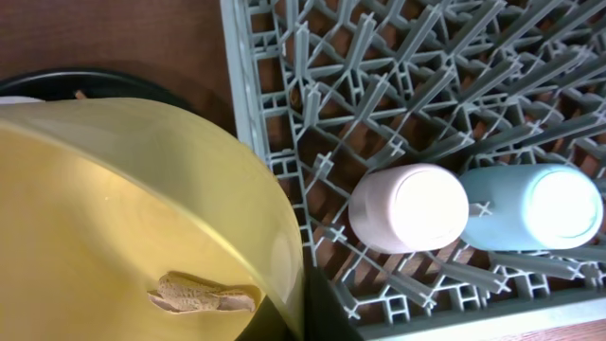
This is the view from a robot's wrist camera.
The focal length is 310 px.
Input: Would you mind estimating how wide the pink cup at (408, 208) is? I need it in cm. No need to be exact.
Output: 6 cm
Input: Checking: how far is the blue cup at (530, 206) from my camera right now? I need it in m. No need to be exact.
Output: 0.21 m
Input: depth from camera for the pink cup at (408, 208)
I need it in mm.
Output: 200 mm
